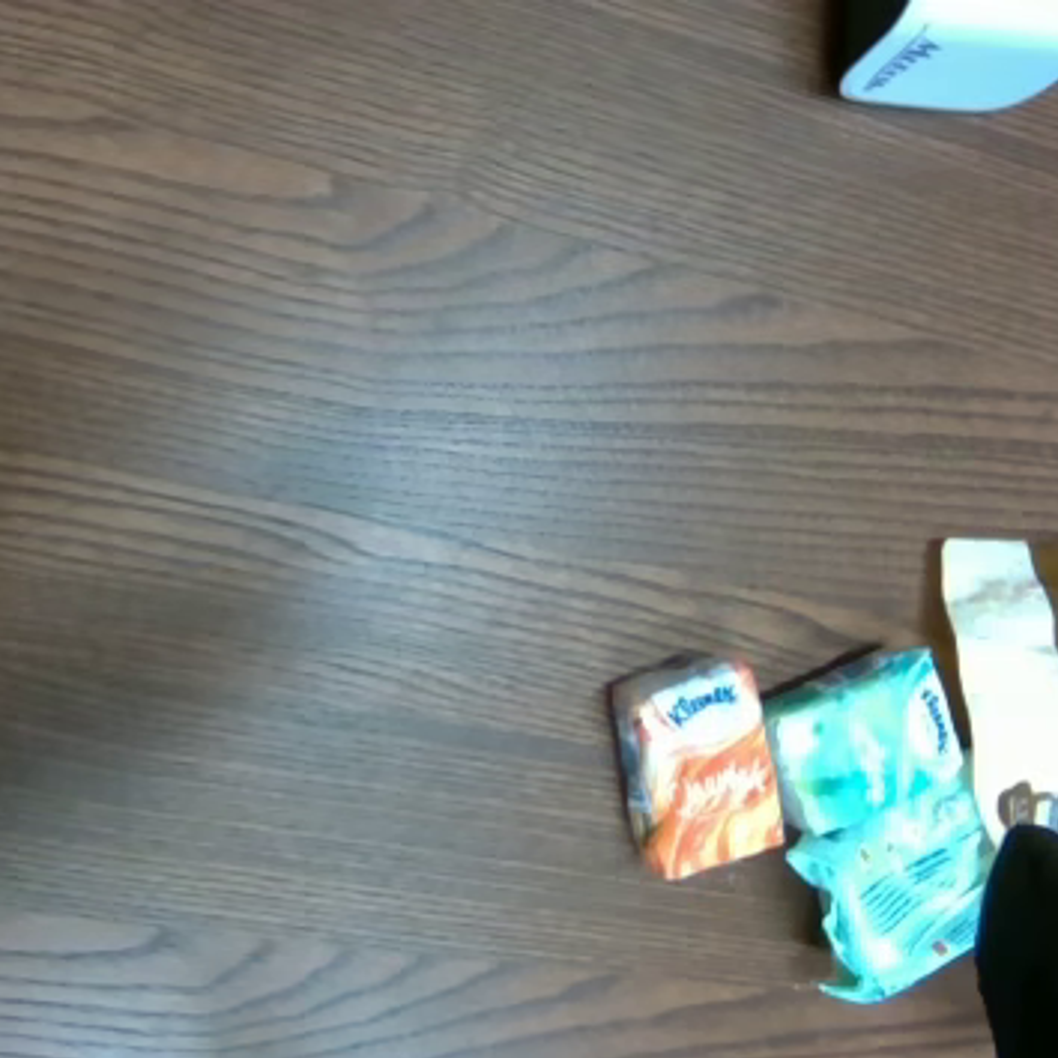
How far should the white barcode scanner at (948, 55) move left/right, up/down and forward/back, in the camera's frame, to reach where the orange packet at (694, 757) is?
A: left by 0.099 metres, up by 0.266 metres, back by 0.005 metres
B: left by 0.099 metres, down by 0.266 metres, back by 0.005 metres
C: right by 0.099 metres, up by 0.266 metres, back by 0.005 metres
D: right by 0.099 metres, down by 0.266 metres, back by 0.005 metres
B
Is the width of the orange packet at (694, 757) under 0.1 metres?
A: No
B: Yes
B
